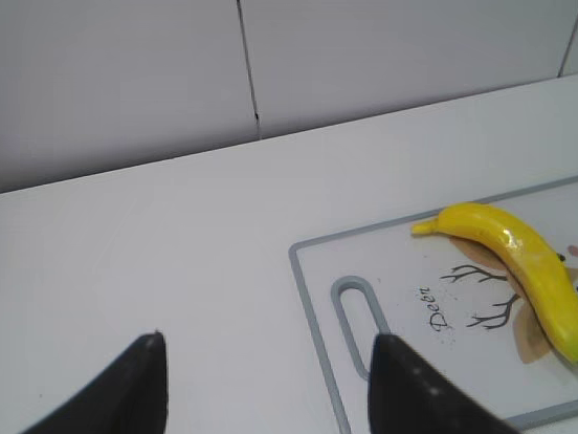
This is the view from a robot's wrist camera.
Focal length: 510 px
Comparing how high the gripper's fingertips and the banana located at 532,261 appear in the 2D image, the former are lower.
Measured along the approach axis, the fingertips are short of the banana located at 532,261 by 31 cm.
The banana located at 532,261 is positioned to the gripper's right.
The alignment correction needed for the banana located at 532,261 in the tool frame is 23 cm to the right and 10 cm down.
